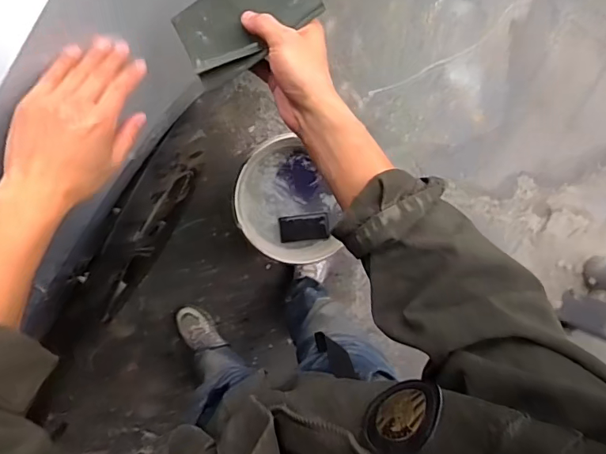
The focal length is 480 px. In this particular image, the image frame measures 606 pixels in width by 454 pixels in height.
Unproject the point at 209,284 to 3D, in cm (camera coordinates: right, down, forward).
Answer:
(-29.0, 17.7, 147.1)

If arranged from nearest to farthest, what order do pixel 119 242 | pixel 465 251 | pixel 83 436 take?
pixel 465 251 < pixel 119 242 < pixel 83 436

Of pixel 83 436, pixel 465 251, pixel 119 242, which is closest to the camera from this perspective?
pixel 465 251

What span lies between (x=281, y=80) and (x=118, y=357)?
4.244ft

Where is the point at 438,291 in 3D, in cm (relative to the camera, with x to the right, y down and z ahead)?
(12.0, 5.7, 41.9)

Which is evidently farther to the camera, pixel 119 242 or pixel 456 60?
pixel 456 60

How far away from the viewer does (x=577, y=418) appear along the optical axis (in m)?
0.279

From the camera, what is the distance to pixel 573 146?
150.1 centimetres

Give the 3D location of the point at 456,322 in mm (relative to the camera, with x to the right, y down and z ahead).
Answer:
(120, 75, 373)

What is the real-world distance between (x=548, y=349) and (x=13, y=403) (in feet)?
1.257

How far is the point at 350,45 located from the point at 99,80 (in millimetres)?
1159

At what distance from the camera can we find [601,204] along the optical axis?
4.769 ft

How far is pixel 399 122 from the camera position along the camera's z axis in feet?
4.902

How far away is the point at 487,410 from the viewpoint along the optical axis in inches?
12.06

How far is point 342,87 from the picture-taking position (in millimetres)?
1466

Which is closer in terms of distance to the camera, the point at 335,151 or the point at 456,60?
the point at 335,151

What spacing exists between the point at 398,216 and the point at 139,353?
4.242 ft

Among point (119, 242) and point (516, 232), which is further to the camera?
point (516, 232)

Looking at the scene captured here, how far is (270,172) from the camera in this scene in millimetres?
1243

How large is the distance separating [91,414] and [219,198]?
0.749 meters

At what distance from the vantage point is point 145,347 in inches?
58.39

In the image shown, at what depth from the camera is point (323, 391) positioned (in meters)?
0.423

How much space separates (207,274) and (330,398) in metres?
1.109
